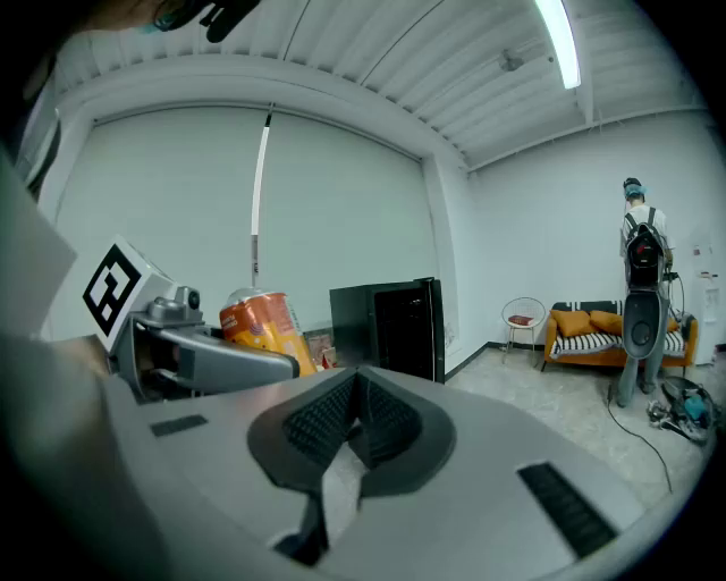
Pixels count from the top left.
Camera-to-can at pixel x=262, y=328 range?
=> That's 0.11 m.
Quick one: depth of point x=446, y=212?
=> Point x=446, y=212 sits about 1.69 m away.
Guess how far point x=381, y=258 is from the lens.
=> Depth: 1.39 m.
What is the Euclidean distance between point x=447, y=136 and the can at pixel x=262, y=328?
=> About 2.83 m, straight-line.
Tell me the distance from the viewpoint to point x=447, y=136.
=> The camera is 1.69 m from point x=447, y=136.
